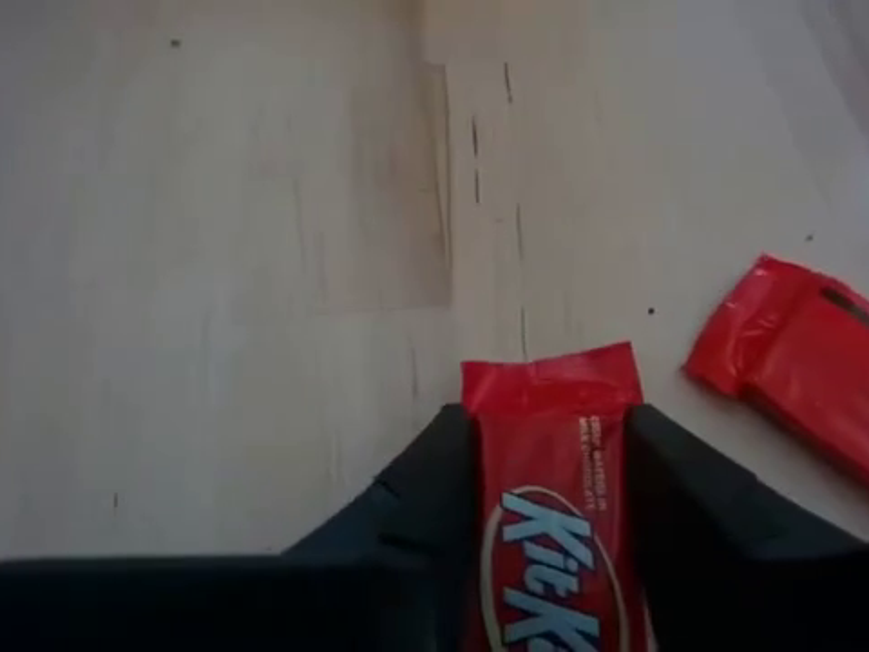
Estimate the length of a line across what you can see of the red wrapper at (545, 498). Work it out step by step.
Real span ≈ 2.2 cm
Opposite edges: (483, 500), (624, 497)
Apparent span = √((624 - 483)² + (500 - 497)²) = 141 px
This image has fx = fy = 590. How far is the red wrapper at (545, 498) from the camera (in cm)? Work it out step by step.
Distance from the camera = focal length × real span / apparent span = 590 × 2.2 / 141 = 9.2 cm
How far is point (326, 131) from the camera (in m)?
0.127
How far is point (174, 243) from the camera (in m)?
0.114
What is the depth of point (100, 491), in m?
0.095
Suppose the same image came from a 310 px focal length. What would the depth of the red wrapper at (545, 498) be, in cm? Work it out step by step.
Distance from the camera = focal length × real span / apparent span = 310 × 2.2 / 141 = 4.8 cm
